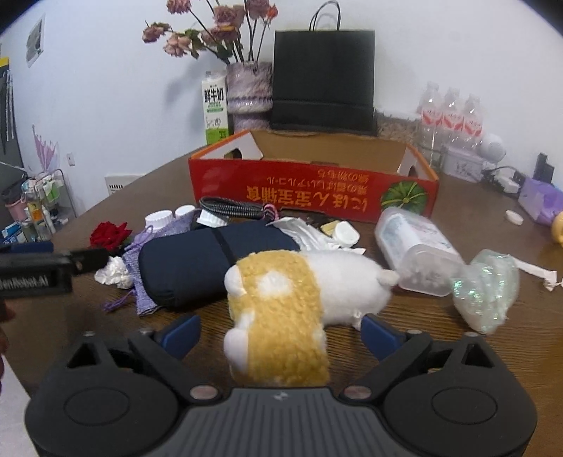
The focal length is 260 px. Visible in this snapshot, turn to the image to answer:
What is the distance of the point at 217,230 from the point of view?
0.23m

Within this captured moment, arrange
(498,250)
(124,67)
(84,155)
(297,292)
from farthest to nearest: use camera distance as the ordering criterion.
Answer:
(84,155)
(124,67)
(498,250)
(297,292)

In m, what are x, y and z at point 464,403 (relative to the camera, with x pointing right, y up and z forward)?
(0.043, -0.035, 0.043)

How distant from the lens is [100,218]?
1.200 ft

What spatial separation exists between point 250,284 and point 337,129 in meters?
0.56

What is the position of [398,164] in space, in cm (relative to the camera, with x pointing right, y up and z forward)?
(23.2, 17.8, 46.1)

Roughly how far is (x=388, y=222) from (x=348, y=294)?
0.10m

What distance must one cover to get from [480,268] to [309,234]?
15.6 cm

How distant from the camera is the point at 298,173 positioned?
0.968 ft

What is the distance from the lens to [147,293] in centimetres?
18.0

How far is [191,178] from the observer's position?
0.33 metres

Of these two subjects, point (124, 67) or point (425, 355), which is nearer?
point (425, 355)

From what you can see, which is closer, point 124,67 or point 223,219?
point 223,219

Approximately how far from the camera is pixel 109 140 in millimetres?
982

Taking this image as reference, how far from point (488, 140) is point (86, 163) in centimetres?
180.2

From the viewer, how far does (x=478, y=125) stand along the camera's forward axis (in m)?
0.48

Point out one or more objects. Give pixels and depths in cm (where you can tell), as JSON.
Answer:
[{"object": "red cardboard box", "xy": [313, 192], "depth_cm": 30.6}, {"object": "clear plastic jar", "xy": [415, 253]}, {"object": "wooden table", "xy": [441, 334]}, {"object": "navy zip case", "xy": [204, 260], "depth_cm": 20.1}, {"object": "plush toy", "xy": [282, 299], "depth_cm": 14.8}]

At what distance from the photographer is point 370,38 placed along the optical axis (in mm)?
419
